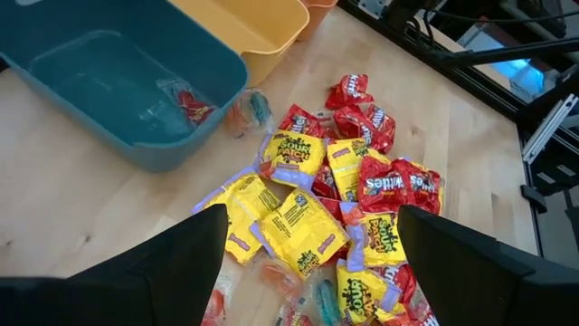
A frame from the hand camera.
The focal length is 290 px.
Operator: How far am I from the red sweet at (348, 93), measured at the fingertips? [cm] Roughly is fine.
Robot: 36
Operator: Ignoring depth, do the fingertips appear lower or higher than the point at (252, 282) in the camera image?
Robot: higher
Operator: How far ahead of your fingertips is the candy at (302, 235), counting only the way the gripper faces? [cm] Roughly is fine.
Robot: 16
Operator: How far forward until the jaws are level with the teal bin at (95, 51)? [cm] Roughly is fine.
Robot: 25
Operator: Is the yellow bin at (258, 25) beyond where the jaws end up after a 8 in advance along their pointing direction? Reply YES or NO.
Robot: YES
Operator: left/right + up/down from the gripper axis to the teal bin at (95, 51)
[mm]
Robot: left 232 / up 66
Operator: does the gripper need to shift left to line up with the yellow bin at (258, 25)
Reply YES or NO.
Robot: YES
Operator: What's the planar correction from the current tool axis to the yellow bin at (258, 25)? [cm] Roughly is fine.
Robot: left 6 / up 10
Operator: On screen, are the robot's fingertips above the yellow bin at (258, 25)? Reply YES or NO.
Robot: NO
